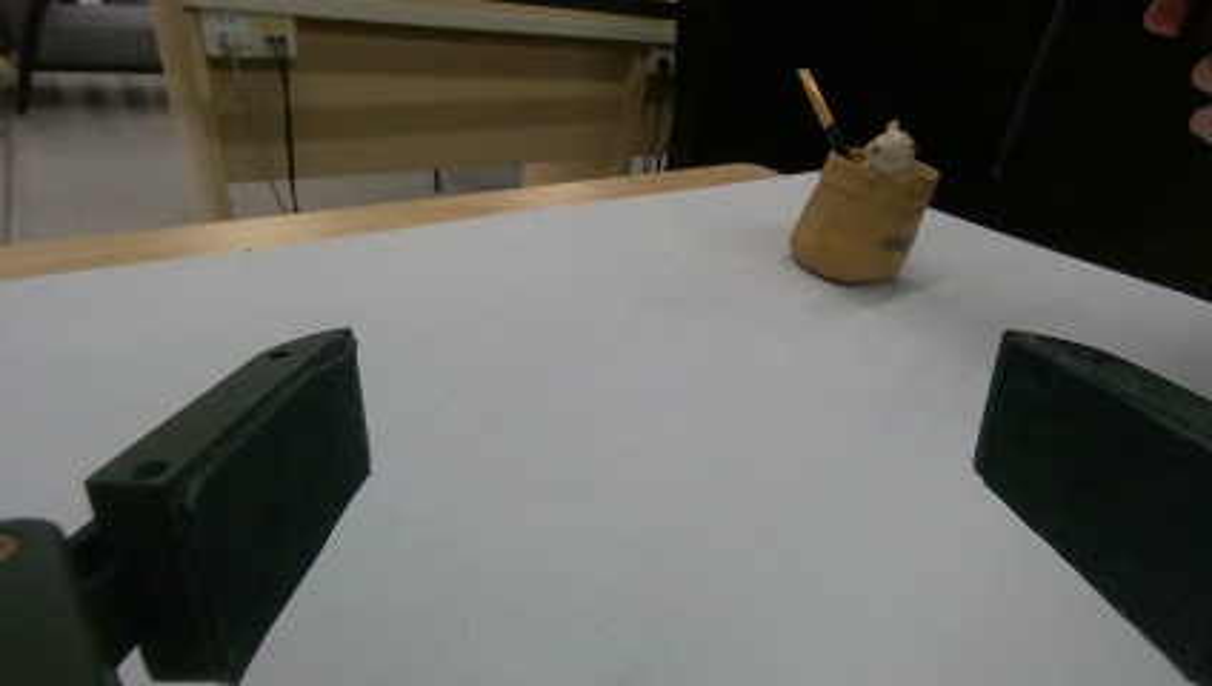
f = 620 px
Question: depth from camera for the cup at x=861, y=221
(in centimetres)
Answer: around 40.2 centimetres

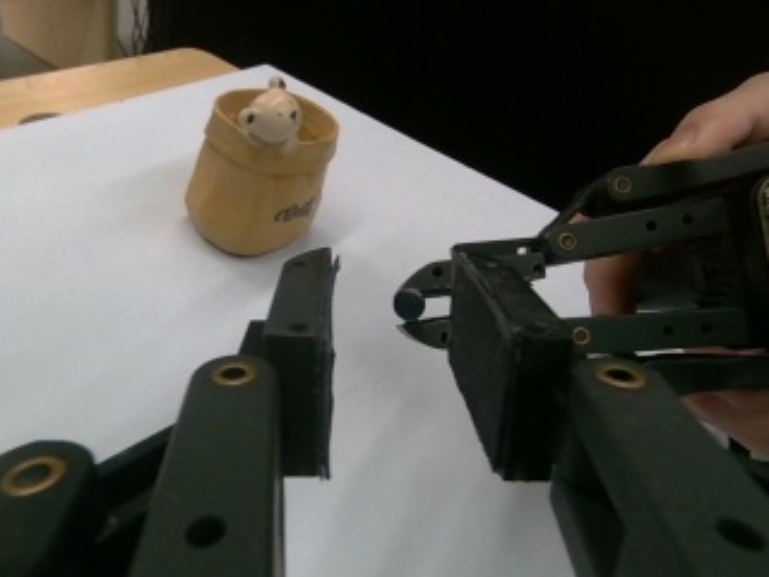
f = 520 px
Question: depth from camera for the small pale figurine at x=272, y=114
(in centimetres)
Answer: around 25.7 centimetres

